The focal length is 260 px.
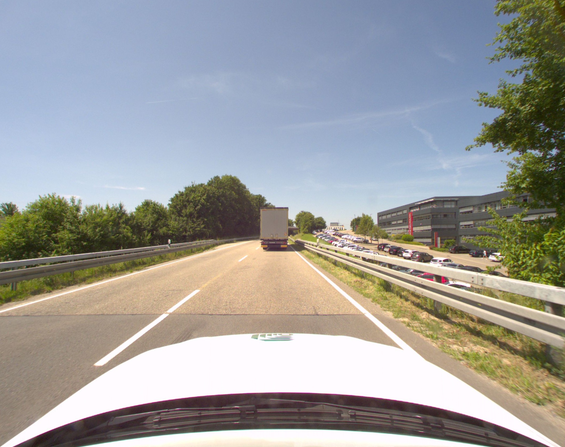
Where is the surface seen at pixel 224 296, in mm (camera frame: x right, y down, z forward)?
(-1523, 1848, 6503)

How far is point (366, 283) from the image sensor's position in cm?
783

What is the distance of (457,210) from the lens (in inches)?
3006

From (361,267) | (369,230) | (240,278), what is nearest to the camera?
(361,267)

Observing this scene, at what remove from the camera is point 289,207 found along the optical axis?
2300 centimetres

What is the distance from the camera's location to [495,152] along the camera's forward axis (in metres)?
7.81

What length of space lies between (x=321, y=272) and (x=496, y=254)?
5.62 metres

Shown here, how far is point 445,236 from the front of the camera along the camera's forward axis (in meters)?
75.5

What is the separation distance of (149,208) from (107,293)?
3381 cm

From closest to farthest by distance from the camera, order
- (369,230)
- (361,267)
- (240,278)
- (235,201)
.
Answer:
(361,267), (240,278), (235,201), (369,230)

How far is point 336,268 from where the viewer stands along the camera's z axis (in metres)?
11.3

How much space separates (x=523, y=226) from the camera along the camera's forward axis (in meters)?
8.79

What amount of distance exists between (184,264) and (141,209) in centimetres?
2675

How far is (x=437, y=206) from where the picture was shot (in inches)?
3150

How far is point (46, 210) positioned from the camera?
72.2 ft

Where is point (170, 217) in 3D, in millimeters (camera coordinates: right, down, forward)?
(-18397, -1013, 41127)

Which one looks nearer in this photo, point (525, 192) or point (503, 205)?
point (525, 192)

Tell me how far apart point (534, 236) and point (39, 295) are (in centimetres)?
1345

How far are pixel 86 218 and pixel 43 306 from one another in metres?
21.4

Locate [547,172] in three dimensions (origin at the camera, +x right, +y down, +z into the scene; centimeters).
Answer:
(841, -160, 884)

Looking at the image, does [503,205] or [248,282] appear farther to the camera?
[503,205]

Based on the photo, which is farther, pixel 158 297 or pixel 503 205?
pixel 503 205

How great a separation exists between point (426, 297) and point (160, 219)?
3808 centimetres
